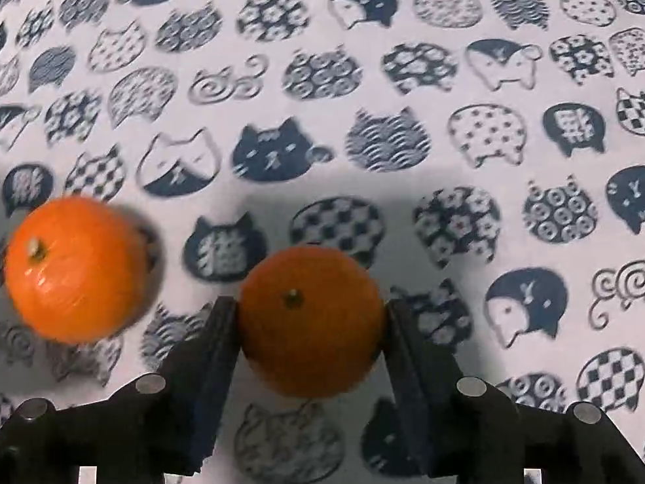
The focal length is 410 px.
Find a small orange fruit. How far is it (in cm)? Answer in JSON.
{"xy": [311, 310], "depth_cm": 9.8}
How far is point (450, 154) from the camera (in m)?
0.185
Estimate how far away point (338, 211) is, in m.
0.182
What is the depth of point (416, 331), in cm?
9.5
